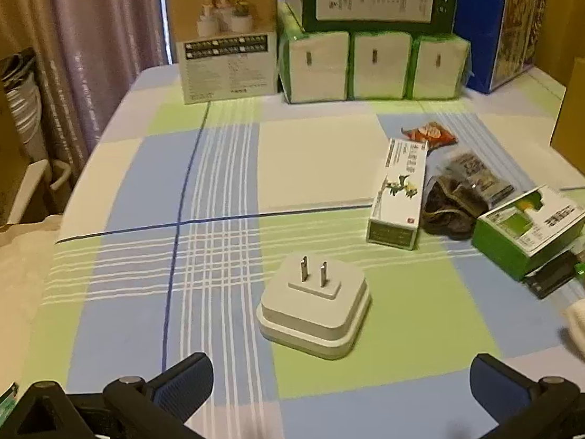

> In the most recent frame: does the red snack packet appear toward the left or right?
Right
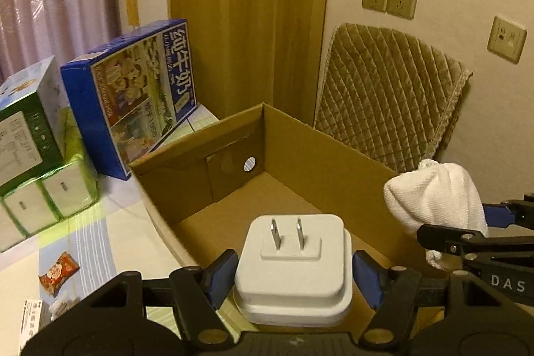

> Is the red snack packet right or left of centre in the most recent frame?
Left
